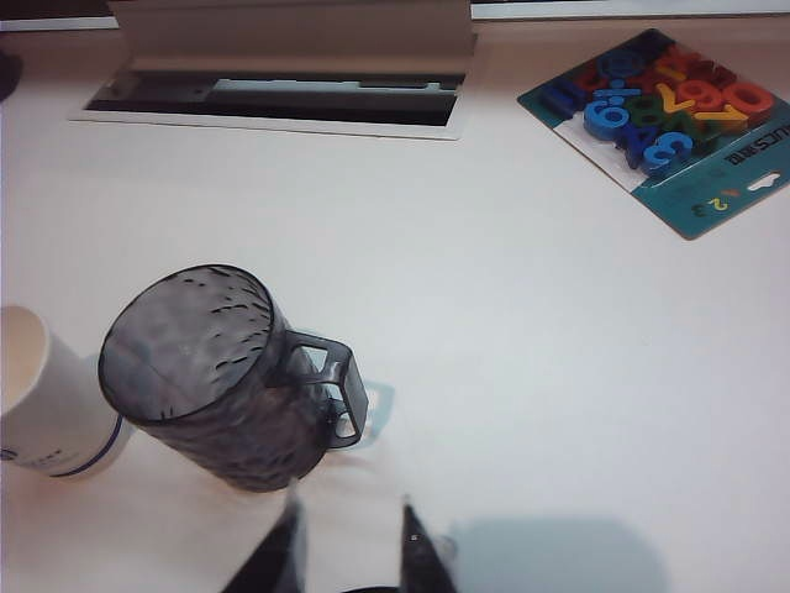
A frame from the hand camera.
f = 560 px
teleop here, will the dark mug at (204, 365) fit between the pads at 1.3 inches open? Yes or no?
No.
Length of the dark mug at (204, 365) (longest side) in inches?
4.6
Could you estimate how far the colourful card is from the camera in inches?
14.2
